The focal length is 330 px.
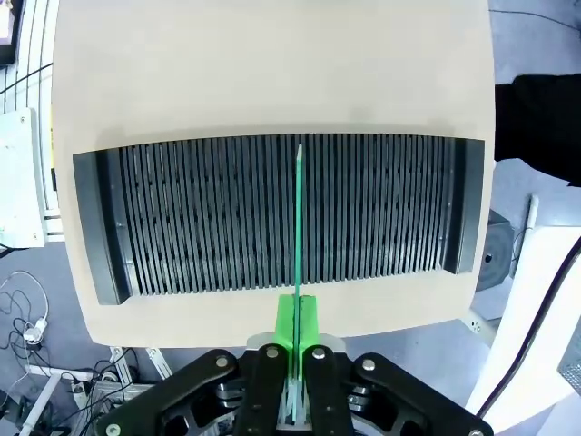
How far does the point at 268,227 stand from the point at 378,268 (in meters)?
0.148

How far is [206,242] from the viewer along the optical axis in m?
0.357

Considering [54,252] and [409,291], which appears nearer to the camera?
[409,291]

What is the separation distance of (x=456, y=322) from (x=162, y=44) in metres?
1.862

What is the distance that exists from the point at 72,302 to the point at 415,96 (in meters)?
1.584

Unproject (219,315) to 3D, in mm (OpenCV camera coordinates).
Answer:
(-94, 117, 407)

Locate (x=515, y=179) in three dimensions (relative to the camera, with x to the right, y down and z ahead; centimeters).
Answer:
(120.6, -25.2, 144.1)

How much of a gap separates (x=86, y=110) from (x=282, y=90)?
236 millimetres

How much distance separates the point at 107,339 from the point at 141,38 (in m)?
0.399

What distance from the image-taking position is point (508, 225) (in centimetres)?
101.6

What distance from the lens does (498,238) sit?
102.2 centimetres

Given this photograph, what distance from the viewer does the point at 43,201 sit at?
45.2 centimetres

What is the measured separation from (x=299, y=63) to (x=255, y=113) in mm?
77

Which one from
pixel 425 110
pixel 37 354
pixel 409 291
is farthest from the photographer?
pixel 37 354

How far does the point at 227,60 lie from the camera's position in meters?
0.327

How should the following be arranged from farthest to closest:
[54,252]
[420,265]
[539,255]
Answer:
[54,252], [539,255], [420,265]

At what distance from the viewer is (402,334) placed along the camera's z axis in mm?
1573

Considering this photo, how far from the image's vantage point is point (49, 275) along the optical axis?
1.215 meters

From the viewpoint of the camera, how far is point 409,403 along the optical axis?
0.082 meters

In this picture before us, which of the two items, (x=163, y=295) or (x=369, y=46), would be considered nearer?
(x=369, y=46)

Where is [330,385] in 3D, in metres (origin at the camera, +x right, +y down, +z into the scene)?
(0.012, 0.047, 0.088)

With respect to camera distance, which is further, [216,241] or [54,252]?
[54,252]

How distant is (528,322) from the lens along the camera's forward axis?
52.3 centimetres
